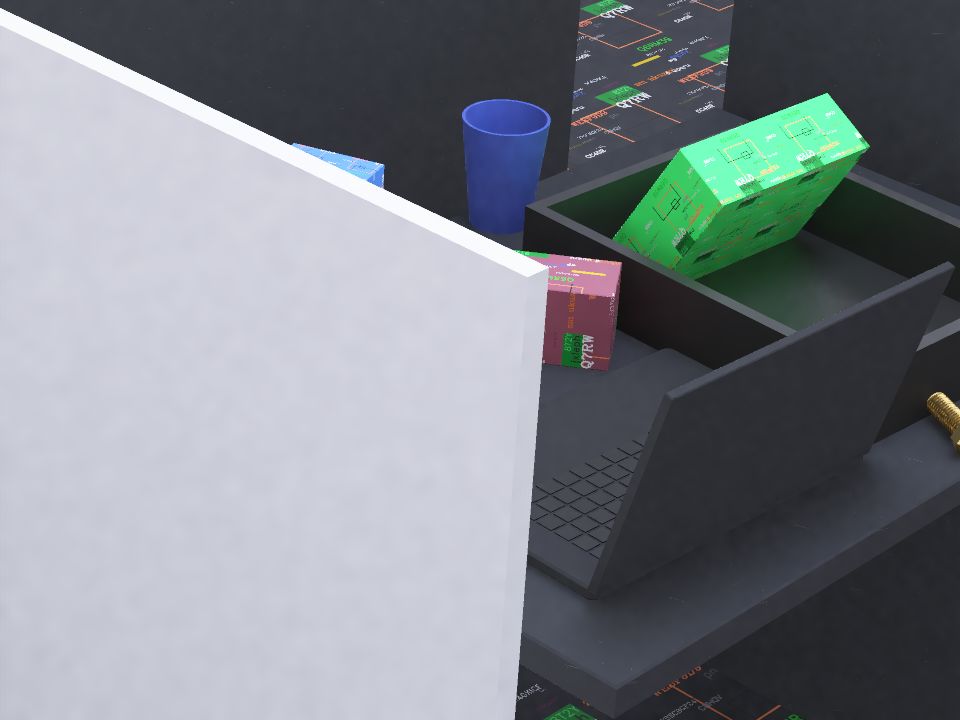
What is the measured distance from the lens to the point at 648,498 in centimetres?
205.4

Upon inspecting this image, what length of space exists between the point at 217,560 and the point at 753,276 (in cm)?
73.5

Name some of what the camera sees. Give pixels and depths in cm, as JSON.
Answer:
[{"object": "laptop", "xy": [713, 439], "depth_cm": 206.8}]

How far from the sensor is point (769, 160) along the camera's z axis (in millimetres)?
2495

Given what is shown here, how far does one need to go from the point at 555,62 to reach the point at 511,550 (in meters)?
1.306

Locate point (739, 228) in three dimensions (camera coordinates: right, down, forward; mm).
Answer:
(236, -120, 2528)

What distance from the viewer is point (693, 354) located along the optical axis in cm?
243.0

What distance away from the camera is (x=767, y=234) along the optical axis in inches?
102.47

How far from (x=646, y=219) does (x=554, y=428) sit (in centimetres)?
28.9

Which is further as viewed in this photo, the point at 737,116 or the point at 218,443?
the point at 737,116

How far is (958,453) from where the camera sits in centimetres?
233.4

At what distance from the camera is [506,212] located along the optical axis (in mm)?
2632

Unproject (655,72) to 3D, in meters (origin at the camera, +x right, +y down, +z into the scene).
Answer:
(0.304, -0.498, 4.809)

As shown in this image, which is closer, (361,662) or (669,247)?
(361,662)

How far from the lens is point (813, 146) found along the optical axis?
2531 mm

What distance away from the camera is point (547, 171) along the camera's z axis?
3.114 m

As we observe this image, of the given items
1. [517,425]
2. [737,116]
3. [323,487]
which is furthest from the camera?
[737,116]

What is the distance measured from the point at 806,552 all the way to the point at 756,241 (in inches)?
19.29
